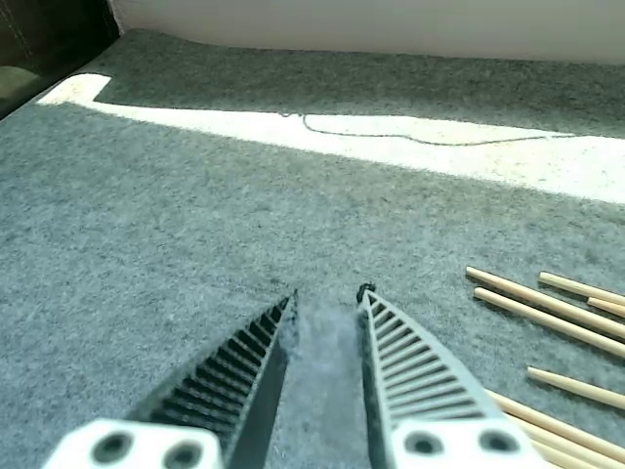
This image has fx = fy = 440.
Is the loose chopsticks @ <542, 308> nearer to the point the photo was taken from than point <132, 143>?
yep
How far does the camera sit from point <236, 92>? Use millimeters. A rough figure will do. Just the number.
427
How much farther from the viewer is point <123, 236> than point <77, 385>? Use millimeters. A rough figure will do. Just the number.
75
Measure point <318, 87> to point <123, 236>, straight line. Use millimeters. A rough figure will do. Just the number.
223
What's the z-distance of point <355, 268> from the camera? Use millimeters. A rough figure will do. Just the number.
259
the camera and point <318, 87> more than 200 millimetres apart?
yep
